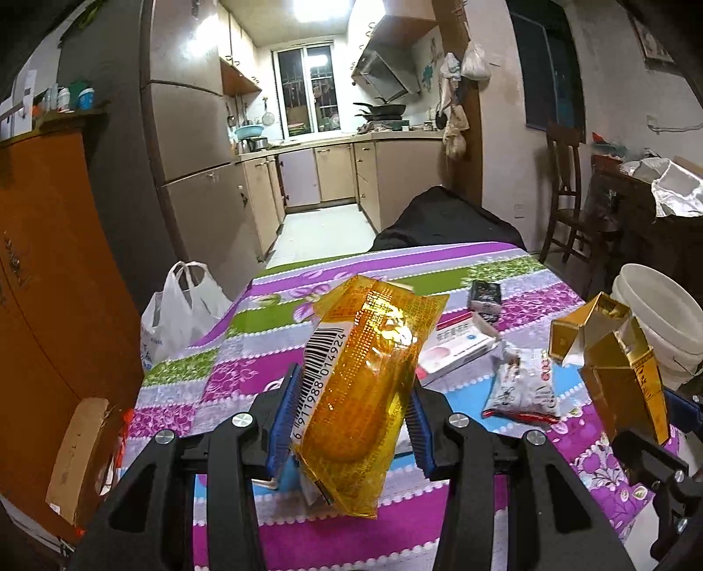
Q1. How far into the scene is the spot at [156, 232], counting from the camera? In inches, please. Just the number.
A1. 26.0

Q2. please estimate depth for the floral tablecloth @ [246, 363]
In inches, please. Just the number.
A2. 12.4

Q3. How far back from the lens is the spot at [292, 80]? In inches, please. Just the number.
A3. 102.3

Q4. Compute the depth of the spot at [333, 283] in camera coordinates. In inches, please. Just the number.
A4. 17.9

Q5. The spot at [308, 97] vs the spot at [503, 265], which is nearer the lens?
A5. spot at [503, 265]

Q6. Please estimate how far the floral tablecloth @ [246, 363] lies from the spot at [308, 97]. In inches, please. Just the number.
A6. 145.4

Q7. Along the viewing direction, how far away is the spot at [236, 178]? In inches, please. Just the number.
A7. 43.3

